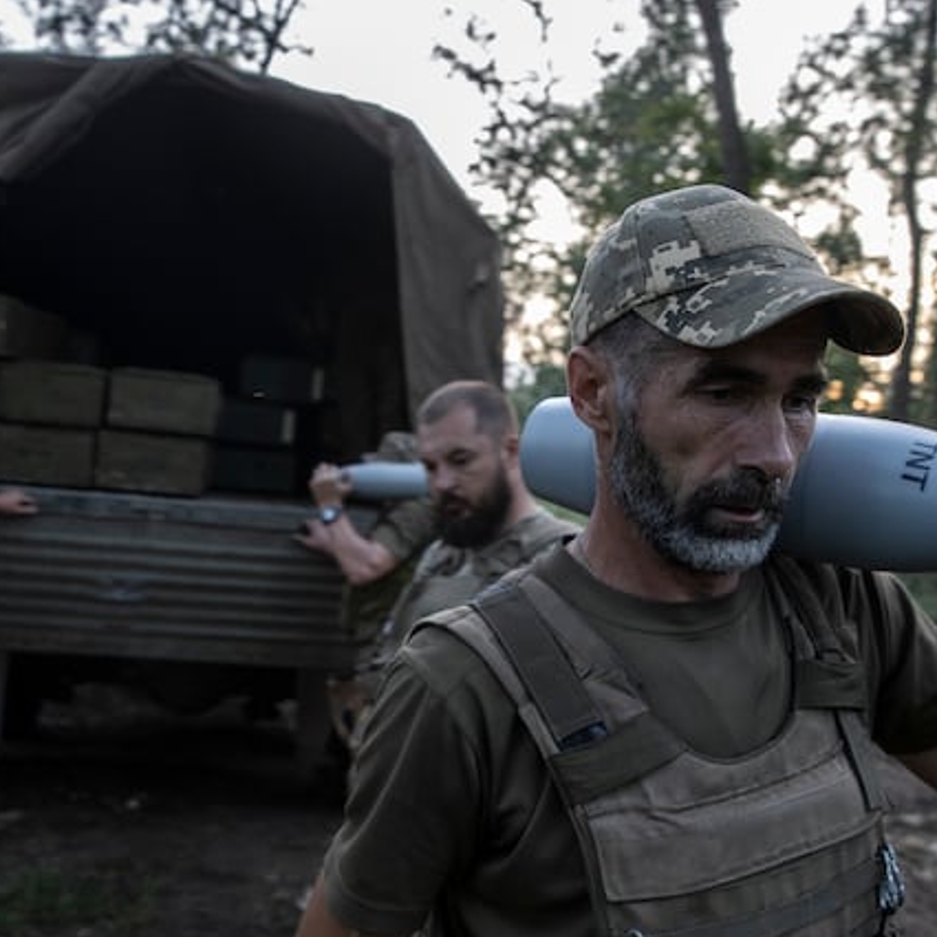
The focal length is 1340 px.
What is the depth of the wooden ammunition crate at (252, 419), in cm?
632.8
